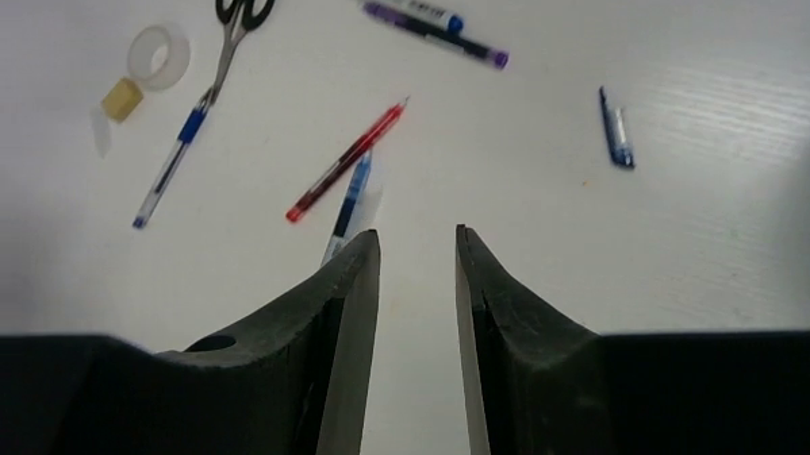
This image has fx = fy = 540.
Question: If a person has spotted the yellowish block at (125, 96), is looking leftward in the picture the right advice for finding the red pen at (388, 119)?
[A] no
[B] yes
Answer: [A]

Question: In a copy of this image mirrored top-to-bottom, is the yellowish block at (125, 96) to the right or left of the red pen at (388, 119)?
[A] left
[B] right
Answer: [A]

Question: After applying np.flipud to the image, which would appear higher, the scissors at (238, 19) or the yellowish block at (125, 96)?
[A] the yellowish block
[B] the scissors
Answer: [A]

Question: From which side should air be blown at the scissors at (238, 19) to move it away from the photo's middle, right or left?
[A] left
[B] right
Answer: [B]

